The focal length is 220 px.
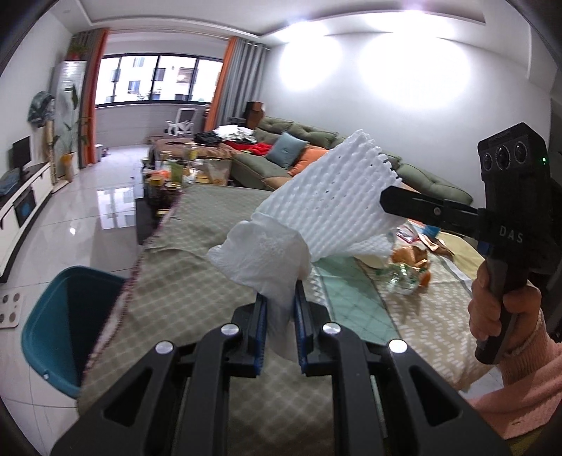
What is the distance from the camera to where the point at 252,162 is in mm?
2091

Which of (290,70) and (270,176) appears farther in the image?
(290,70)

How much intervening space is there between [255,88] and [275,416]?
4153mm

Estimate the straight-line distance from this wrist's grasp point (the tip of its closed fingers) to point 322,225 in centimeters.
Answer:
6.0

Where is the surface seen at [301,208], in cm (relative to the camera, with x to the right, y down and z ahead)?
(1.4, -1.9, 16.3)

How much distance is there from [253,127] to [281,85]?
84.1 cm

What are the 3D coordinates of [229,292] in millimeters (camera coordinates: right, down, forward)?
(-52, 59, 207)

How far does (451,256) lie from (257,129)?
2965 millimetres

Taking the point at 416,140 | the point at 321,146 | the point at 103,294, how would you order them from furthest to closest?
the point at 321,146, the point at 416,140, the point at 103,294

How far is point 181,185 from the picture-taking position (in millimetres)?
1020

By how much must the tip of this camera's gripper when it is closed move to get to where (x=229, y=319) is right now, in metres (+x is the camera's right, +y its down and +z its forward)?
(-0.047, 0.042, 0.049)

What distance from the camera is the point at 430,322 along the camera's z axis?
0.771 feet

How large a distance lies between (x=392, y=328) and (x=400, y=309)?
0.043 metres

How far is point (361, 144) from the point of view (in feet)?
0.459

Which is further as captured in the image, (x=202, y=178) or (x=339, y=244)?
(x=202, y=178)

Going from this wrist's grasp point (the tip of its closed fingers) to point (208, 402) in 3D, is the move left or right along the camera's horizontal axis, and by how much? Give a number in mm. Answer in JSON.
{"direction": "left", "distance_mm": 20}

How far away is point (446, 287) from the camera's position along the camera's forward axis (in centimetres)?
32.1

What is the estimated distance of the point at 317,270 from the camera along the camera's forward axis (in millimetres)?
283

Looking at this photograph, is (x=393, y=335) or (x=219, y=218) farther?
(x=219, y=218)

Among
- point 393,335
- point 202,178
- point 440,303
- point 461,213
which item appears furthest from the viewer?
point 202,178

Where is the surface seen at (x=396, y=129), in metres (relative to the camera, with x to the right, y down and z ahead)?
(1.080, -0.989, 1.674)

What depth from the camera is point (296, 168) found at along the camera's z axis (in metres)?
2.034

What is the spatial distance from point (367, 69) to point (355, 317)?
8.458 ft

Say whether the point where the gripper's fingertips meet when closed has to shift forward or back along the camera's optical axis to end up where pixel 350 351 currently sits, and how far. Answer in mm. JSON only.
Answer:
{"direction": "back", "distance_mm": 67}

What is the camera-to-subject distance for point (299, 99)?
102.16 inches

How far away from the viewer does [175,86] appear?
325.6 centimetres

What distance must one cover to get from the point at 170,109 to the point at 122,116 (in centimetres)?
102.5
